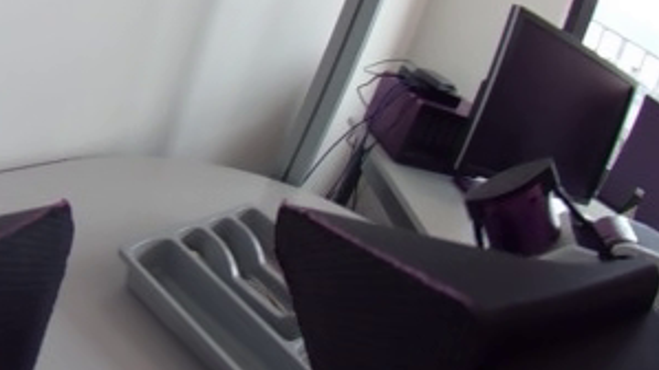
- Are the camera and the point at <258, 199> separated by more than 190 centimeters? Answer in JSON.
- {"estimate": false}
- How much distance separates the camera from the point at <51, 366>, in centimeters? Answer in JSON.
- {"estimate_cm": 45.8}
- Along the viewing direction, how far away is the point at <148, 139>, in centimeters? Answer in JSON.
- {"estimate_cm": 97.7}
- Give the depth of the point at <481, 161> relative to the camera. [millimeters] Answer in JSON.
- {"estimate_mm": 1331}
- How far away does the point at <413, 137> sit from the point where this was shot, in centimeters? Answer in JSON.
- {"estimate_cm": 144.2}
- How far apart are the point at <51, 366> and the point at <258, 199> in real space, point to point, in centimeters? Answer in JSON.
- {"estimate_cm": 56.7}
